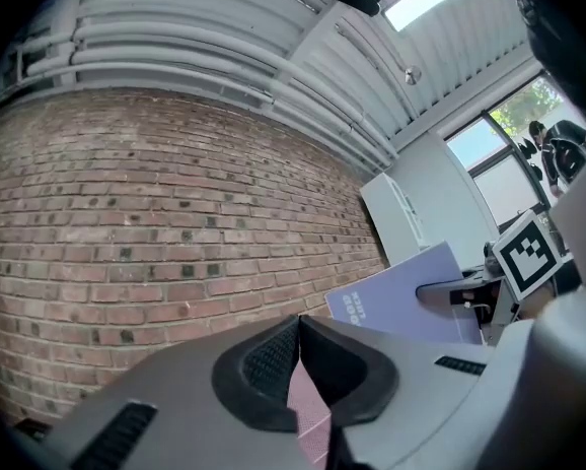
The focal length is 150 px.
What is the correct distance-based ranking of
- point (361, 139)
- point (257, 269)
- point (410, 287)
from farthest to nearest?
point (361, 139)
point (257, 269)
point (410, 287)

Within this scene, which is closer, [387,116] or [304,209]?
[304,209]

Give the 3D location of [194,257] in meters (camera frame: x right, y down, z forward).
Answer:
(-0.315, 0.069, 0.439)

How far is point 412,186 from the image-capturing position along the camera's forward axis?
1758mm

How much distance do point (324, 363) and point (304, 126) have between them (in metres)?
1.618

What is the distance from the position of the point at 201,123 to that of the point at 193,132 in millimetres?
115

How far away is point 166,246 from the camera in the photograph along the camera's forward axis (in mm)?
402

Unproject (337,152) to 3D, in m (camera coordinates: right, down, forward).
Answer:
(0.495, -0.939, 1.589)

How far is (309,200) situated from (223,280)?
0.643 metres

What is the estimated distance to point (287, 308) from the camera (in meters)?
0.539

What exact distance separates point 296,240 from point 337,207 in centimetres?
49.2

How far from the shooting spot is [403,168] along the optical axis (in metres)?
1.873

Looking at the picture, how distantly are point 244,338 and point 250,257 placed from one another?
0.497 m

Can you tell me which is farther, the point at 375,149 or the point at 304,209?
the point at 375,149

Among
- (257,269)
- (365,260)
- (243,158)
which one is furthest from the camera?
(365,260)

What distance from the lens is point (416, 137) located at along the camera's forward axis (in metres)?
1.655

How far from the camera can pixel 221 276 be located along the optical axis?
1.521ft

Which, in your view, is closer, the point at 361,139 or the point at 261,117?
the point at 261,117

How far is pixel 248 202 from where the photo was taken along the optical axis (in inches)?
25.37

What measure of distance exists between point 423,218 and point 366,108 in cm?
155.9

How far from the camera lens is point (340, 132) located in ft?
4.488

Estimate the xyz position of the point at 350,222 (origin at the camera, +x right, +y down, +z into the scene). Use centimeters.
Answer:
(41.1, -8.9, 105.5)

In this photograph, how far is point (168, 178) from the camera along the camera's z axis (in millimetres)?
481
